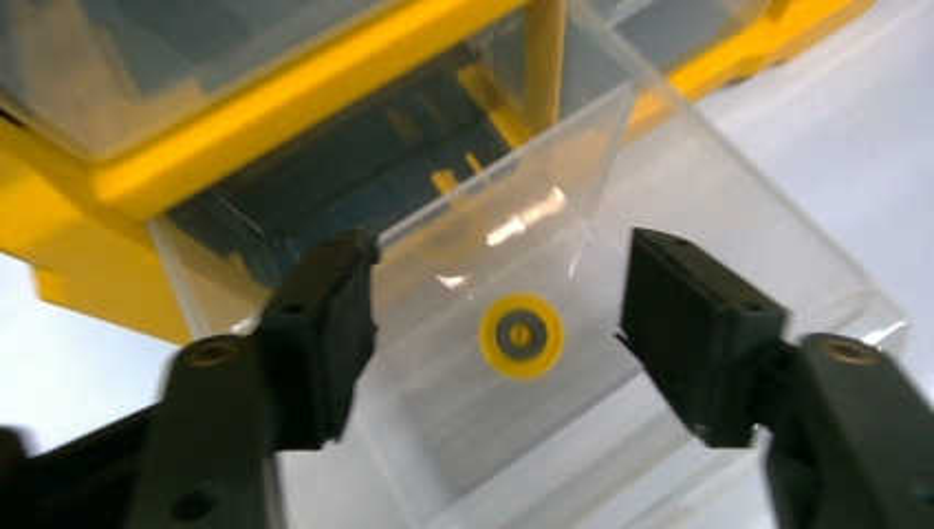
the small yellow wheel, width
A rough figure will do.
~3 cm
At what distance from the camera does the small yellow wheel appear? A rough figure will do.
~17 cm
